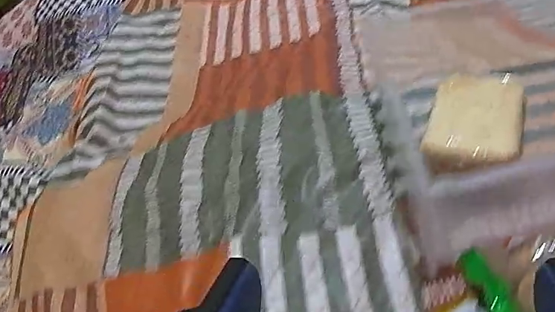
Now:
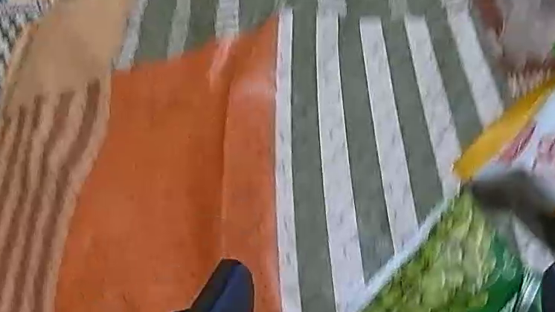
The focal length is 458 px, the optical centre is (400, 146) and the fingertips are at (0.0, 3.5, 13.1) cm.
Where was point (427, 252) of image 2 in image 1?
out of view
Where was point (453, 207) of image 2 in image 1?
out of view
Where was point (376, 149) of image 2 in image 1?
out of view
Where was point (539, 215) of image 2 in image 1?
out of view
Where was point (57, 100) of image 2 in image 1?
[62, 296]
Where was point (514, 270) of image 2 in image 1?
out of view
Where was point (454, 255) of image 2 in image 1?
out of view
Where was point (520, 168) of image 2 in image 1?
out of view
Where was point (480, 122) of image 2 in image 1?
out of view
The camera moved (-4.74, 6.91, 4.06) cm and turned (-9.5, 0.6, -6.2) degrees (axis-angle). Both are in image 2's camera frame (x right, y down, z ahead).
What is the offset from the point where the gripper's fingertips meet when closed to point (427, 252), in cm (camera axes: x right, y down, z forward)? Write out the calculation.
Match in image 1: out of view, so can't triangulate
Estimated depth ≈ 14.6 cm
Right of the camera = (x - centre x) * depth / focal length = (427 - 400) * 14.6 / 458 = 0.9 cm
Down from the camera = (y - centre y) * depth / focal length = (252 - 146) * 14.6 / 458 = 3.4 cm
Offset = (right, down, depth) - fingertips = (0.9, 3.4, 14.6) - (0.0, 3.5, 13.1) = (0.9, -0.1, 1.5) cm
If I closed now, would that point be between the fingertips? maybe
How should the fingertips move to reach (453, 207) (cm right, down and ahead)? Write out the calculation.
Match in image 1: out of view, so can't triangulate
Estimated depth ≈ 15.4 cm
Right of the camera = (x - centre x) * depth / focal length = (453 - 400) * 15.4 / 458 = 1.8 cm
Down from the camera = (y - centre y) * depth / focal length = (207 - 146) * 15.4 / 458 = 2.1 cm
Offset = (right, down, depth) - fingertips = (1.8, 2.1, 15.4) - (0.0, 3.5, 13.1) = (1.8, -1.4, 2.3) cm
If I closed now, would that point be between the fingertips? no
